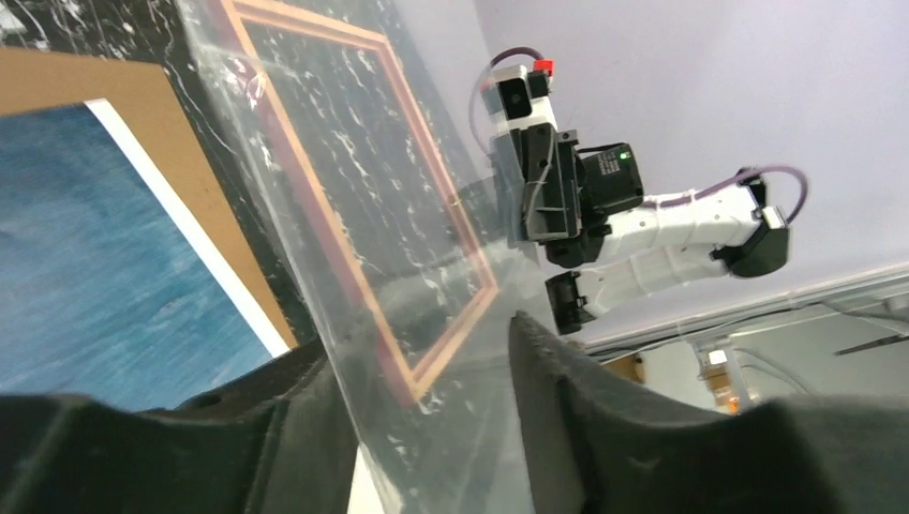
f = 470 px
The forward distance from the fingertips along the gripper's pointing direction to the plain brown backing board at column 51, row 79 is 7.1 inches.
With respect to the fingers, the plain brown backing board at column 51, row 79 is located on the left.
